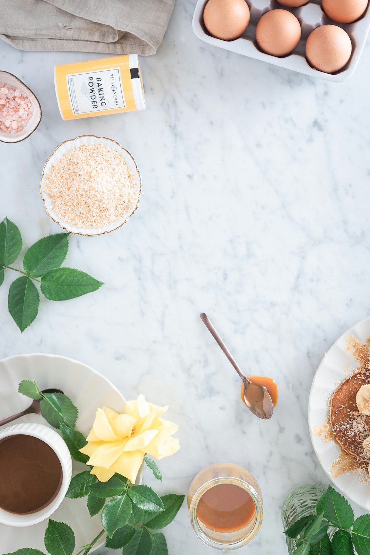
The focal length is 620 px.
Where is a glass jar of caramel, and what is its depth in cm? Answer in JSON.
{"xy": [225, 506], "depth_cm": 63.0}
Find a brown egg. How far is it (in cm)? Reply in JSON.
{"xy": [328, 48], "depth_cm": 59.1}
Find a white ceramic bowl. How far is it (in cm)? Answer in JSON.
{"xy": [60, 154], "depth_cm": 64.9}
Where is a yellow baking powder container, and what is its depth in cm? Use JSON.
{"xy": [99, 87], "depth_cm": 62.3}
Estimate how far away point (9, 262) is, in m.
0.66
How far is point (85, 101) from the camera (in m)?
0.63
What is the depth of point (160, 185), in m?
0.67
